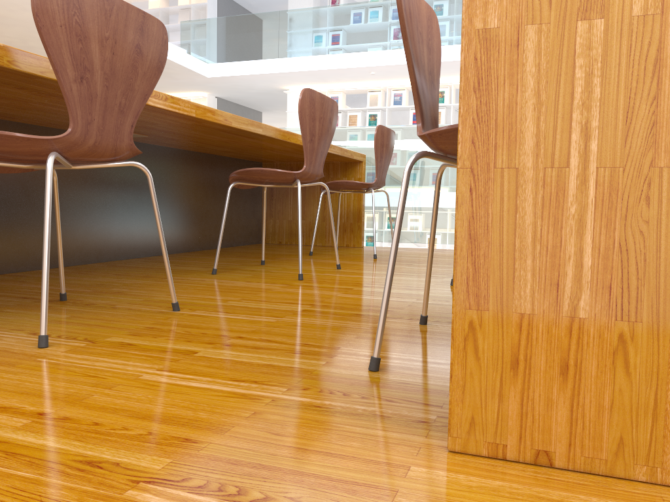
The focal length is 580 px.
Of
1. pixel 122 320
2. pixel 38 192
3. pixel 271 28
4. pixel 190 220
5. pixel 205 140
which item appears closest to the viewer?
pixel 122 320

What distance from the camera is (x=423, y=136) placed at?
3.14ft

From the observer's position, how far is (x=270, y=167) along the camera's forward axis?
156 inches

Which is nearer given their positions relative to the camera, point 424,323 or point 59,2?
point 59,2

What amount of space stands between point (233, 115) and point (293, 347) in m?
1.32

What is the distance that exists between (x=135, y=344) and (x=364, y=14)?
8473 millimetres

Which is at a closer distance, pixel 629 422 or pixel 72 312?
pixel 629 422

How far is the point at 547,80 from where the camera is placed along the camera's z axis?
58 centimetres

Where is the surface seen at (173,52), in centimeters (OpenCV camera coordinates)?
(-244, -299, 873)

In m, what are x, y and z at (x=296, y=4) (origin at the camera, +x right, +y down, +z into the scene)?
(-0.67, -4.32, 10.19)

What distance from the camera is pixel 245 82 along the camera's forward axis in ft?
32.4

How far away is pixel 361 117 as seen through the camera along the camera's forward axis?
9962mm

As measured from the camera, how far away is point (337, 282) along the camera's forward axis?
2056 millimetres

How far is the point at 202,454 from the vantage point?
2.05ft

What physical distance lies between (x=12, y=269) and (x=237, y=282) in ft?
2.84

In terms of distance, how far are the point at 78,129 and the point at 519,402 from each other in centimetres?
99

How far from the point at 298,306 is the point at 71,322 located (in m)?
0.55

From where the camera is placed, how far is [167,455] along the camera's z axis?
24.4 inches

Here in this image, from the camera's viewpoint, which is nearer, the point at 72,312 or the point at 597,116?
the point at 597,116

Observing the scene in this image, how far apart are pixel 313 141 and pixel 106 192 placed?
103 centimetres

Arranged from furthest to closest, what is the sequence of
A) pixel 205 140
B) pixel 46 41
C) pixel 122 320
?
pixel 205 140 → pixel 122 320 → pixel 46 41

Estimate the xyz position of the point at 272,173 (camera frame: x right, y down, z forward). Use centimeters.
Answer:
(-23, -29, 213)

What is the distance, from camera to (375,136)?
2.97m
